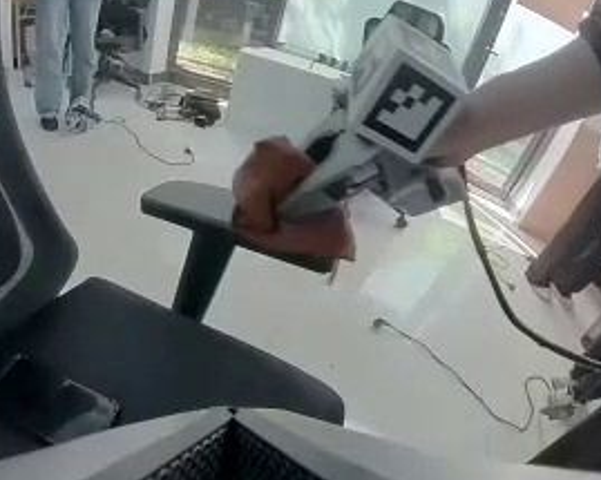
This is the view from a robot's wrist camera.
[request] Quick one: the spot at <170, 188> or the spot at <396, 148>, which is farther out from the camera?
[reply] The spot at <170, 188>
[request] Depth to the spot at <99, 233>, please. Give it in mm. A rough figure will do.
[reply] 1170 millimeters
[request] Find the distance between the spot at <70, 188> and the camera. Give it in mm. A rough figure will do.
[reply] 1320 millimeters
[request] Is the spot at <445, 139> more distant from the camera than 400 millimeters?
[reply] No
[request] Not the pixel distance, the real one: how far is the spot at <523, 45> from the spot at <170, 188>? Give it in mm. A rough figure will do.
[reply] 3302 millimeters
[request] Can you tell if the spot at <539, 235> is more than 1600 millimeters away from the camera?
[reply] Yes
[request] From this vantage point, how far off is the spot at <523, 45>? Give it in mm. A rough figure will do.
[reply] 2457 millimeters
